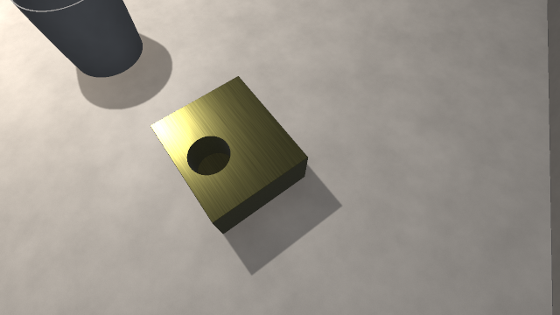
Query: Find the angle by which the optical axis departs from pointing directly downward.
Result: ~25 deg
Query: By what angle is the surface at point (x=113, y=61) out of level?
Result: ~86 deg
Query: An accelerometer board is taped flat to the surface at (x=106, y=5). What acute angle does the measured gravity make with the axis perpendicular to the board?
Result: ~89 deg
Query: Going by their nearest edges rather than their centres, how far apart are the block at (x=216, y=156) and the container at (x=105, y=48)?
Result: ~14.8cm
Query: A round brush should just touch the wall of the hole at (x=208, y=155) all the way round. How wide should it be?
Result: ~4.6cm
